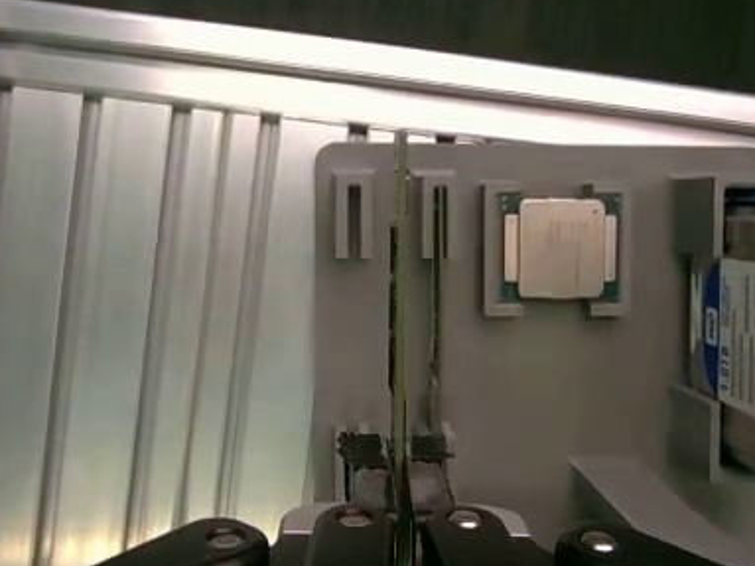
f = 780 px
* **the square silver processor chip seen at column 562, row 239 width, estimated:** 3.8cm
